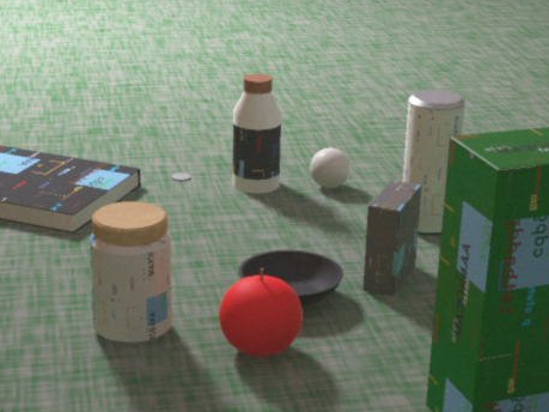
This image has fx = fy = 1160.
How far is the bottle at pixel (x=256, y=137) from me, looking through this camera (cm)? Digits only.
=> 119.7
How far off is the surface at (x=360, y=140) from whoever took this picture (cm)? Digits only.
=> 138.6
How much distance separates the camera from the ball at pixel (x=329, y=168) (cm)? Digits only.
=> 121.3
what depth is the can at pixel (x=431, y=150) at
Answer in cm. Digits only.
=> 109.1
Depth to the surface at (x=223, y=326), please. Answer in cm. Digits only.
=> 88.8
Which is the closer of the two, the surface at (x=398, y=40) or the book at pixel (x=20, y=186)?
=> book at pixel (x=20, y=186)
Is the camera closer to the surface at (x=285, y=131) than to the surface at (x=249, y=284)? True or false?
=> False.
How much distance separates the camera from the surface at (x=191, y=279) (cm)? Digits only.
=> 102.5
